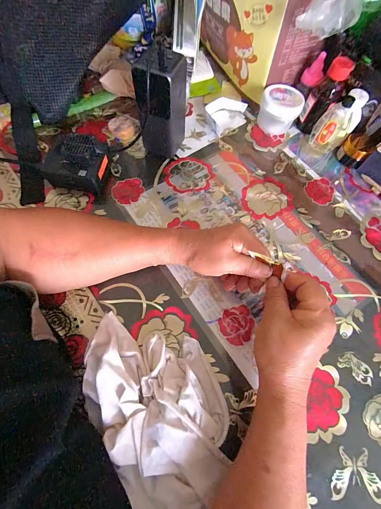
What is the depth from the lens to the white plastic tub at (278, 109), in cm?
42.3
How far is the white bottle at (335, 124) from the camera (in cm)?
39.3
